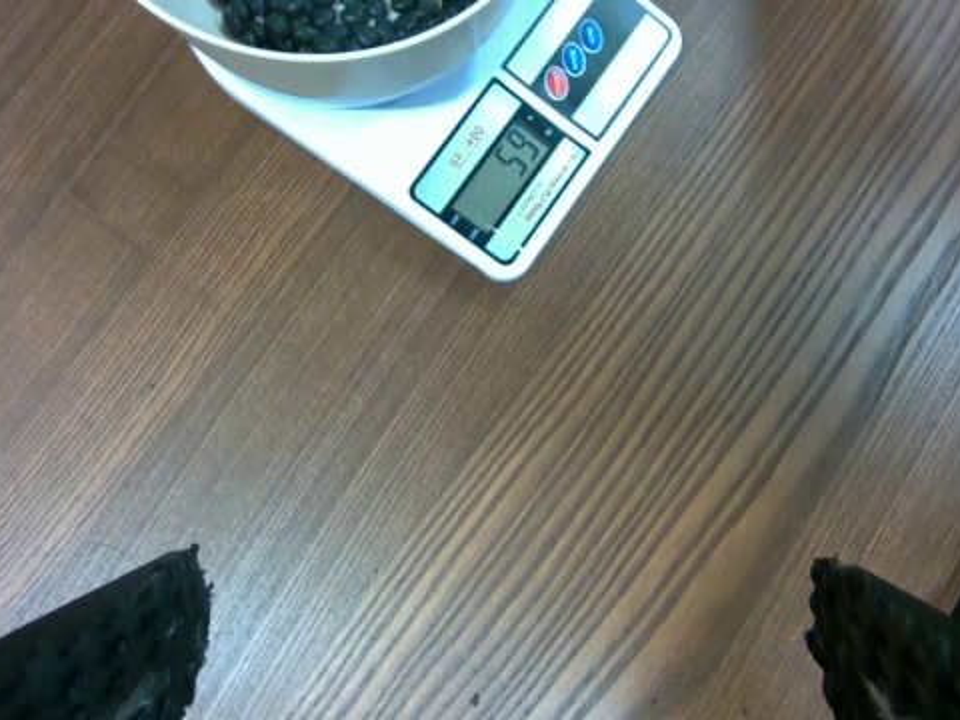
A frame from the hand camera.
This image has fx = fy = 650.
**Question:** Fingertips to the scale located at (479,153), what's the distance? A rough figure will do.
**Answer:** 23 centimetres

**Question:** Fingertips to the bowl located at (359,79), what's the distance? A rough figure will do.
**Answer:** 19 centimetres

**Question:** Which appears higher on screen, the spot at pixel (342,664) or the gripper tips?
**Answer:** the gripper tips

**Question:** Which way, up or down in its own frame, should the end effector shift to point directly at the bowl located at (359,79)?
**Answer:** up

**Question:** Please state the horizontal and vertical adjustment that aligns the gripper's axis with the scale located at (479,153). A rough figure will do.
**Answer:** left by 2 centimetres and up by 3 centimetres

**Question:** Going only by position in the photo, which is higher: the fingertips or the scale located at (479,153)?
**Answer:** the scale located at (479,153)

